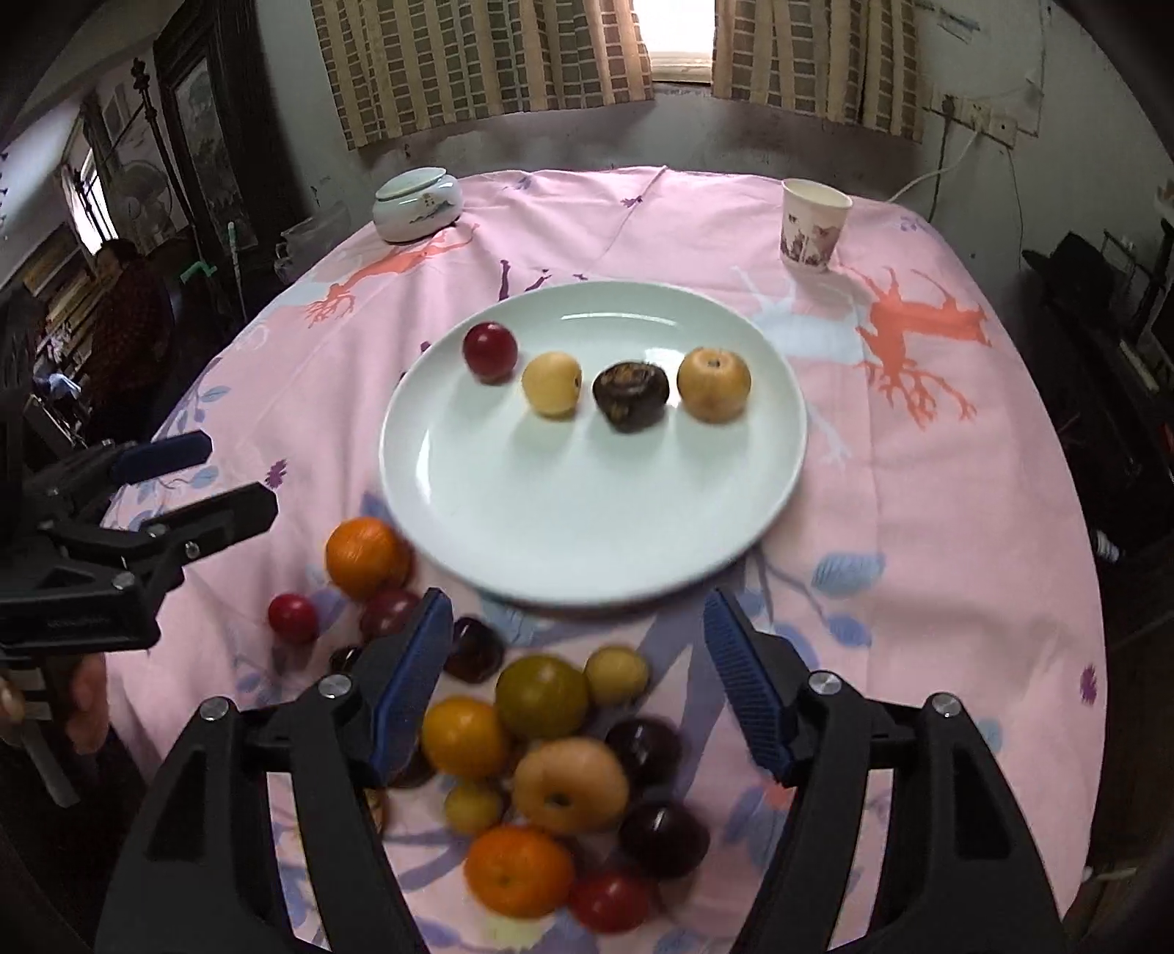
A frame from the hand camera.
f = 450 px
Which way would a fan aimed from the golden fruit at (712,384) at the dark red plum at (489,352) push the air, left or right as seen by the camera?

left

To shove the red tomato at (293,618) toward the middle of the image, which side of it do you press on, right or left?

left

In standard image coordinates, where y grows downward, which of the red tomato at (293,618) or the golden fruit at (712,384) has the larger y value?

the red tomato

